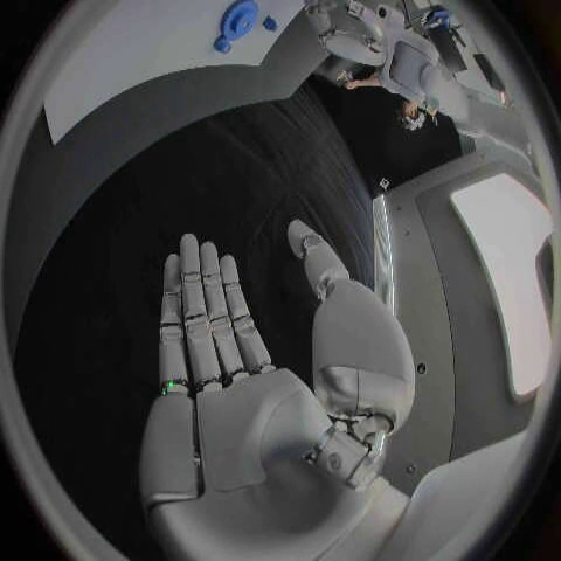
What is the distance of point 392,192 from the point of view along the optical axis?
2172 millimetres

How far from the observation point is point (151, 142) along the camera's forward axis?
189 mm

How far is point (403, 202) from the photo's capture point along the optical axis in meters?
1.846

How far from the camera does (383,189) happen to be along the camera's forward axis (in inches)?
90.32

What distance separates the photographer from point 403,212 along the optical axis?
1788mm

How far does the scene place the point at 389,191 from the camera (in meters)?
2.228

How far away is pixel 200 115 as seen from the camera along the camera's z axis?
0.820 feet
